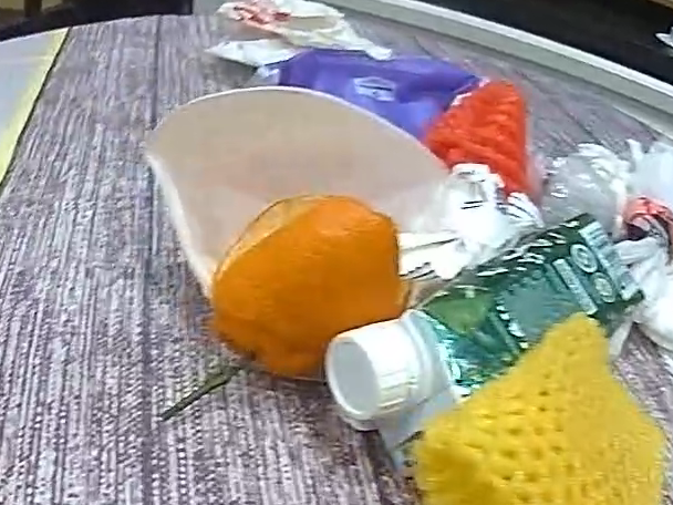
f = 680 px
The width across the white lid at pixel 380,366 works out to 34 millimeters.
The camera sees the white lid at pixel 380,366 at a depth of 195 millimeters.
